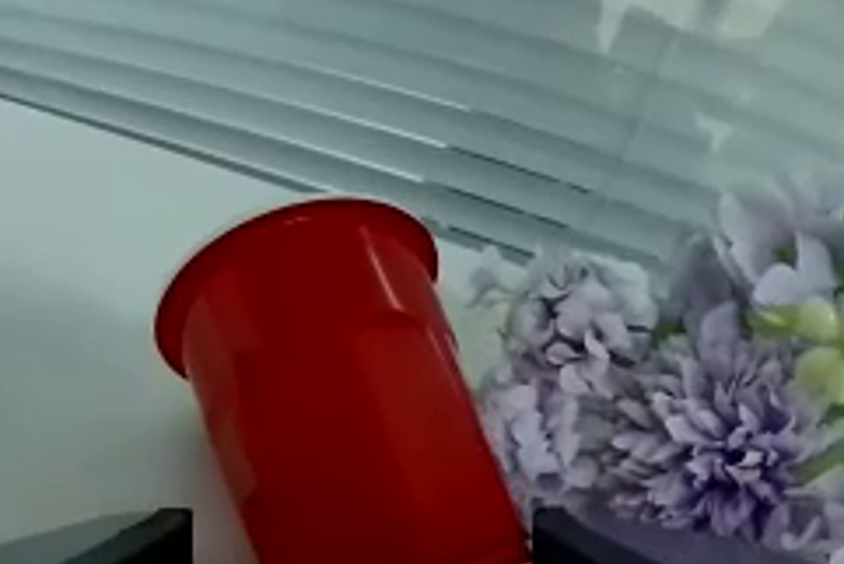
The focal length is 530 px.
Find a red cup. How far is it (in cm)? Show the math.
Pixel: (337, 401)
Endpoints: (221, 472), (460, 364)
Apparent span = sqrt((460 - 221)^2 + (472 - 364)^2) = 262 px
True span: about 5.1 cm
Depth = focal length * true span / apparent span = 530 * 5.1 / 262 = 10.3 cm
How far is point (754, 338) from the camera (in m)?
0.098
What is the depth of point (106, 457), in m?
0.129
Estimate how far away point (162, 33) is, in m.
0.282
